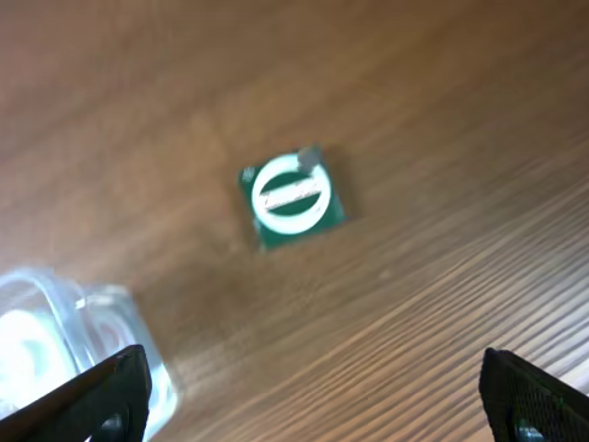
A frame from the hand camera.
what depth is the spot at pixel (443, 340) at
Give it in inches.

11.6

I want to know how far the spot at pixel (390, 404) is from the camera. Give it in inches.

11.5

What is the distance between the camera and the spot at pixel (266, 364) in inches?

12.0

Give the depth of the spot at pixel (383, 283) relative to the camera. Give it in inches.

12.0

